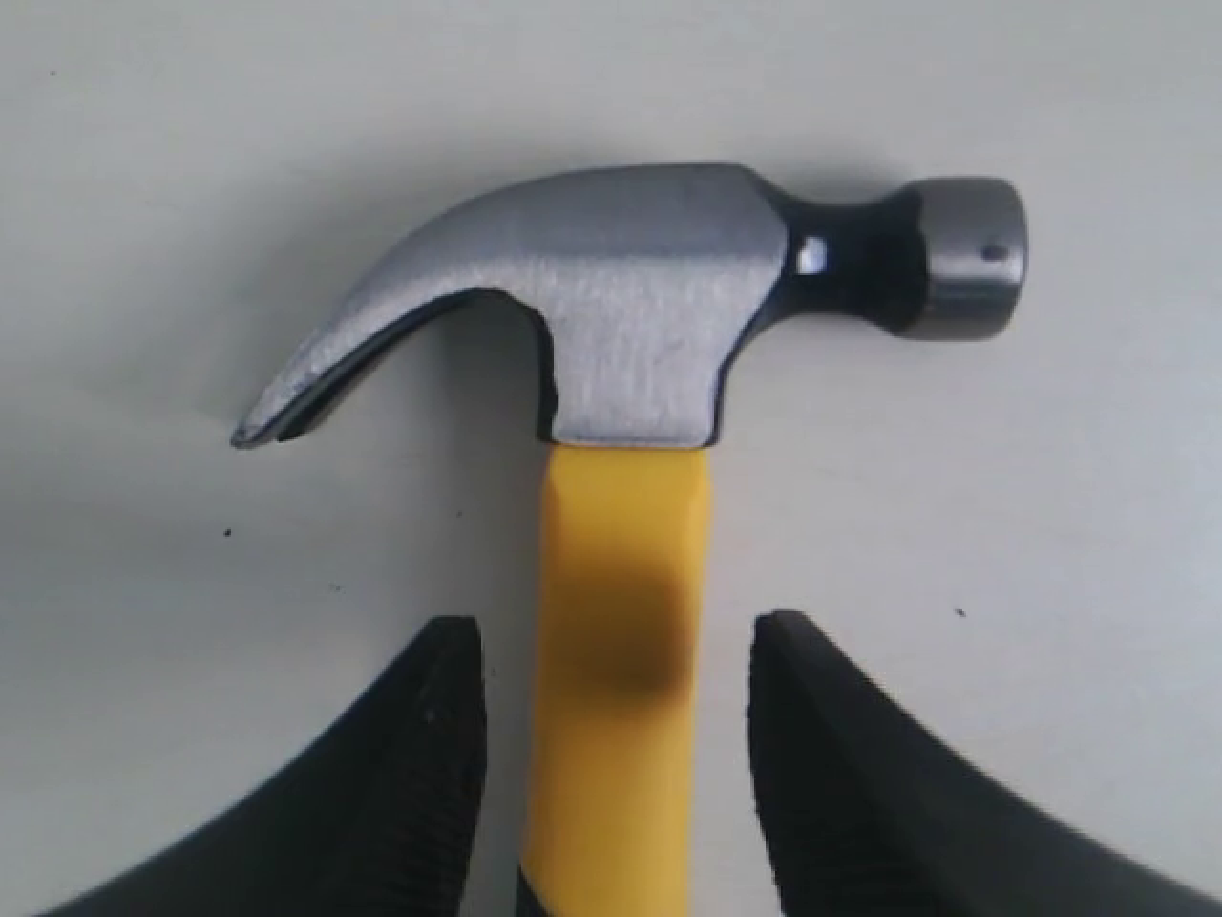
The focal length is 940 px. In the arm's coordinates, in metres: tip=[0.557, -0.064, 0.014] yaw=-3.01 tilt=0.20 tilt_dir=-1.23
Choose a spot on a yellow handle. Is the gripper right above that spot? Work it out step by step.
Yellow handle: at (621, 650)
Going straight down, the gripper lands at: (620, 668)
Error right in the image ≈ 0.000 m
Error up in the image ≈ 0.003 m
Image right, in the arm's axes = (cos(yaw), sin(yaw)) = (cos(-3.01), sin(-3.01)) = (-0.991, -0.131)
Image up, in the arm's axes = (-sin(yaw), cos(yaw)) = (0.131, -0.991)
Move = error right × image right + error up × image up = 0.000 × (-0.991, -0.131) + 0.003 × (0.131, -0.991) = (0.000, -0.003) m
Target = tip + move = (0.557, -0.064) + (0.000, -0.003) = (0.557, -0.067) m
Length of the move = √(0.000² + (-0.003)²) = 0.003 m
Lined up (within 0.02 m)? 0.003 < 0.02, so yes
